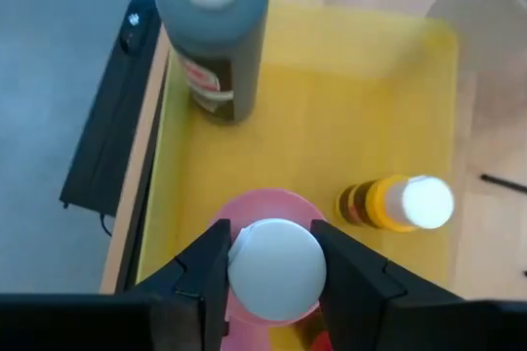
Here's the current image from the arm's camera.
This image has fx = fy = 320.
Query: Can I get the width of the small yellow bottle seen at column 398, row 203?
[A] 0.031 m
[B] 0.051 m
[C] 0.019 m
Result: A
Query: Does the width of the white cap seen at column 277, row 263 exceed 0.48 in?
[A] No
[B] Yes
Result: B
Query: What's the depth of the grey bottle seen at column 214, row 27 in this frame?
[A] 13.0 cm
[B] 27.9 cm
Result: A
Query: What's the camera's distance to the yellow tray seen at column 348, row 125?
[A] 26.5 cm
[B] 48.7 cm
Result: A
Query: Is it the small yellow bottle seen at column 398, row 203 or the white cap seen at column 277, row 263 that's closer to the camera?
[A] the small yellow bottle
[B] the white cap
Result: B
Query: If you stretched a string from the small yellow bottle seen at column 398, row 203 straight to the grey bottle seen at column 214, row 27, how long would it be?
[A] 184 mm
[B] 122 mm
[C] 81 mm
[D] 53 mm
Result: B
